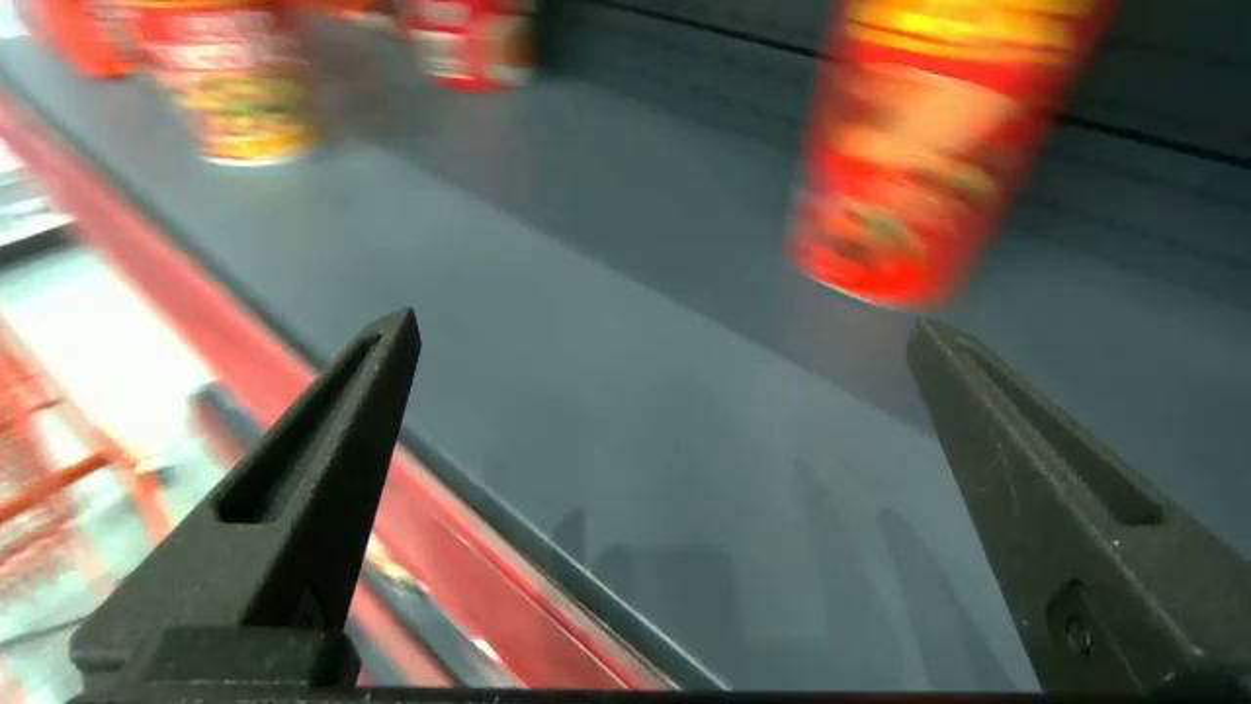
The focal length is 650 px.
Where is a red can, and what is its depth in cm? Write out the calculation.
Pixel: (472, 36)
Edge pixels: (415, 44), (532, 44)
Apparent size = 532 − 415 = 117 px
Real size ≈ 8.4 cm
Depth = focal length × real size ÷ apparent size = 650 × 8.4 ÷ 117 = 46.7 cm
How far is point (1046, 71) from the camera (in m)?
0.247
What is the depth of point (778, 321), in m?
0.302
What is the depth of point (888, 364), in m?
0.283
